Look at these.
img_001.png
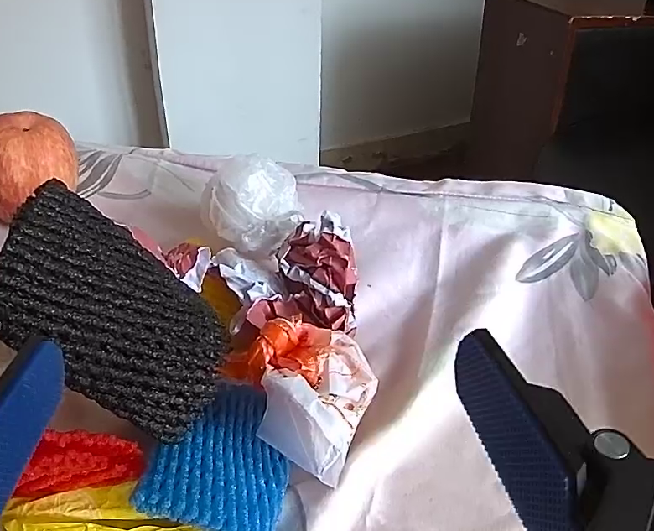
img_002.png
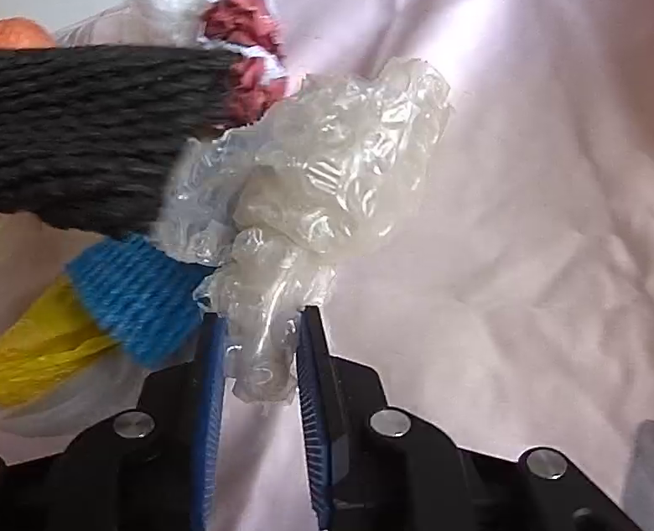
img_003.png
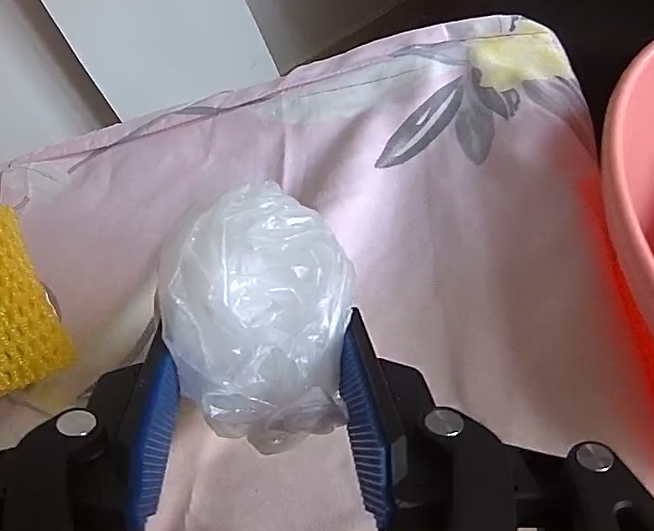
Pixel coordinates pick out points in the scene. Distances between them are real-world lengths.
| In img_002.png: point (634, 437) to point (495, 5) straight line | 18.8cm |
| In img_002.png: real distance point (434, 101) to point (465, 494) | 9.9cm |
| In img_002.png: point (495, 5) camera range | 20.7cm |
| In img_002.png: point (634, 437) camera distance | 11.1cm |
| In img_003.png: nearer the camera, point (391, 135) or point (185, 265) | point (185, 265) |
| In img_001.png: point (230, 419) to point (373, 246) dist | 15.6cm |
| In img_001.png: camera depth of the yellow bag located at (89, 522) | 16.6cm |
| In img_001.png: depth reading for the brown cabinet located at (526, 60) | 72.6cm |
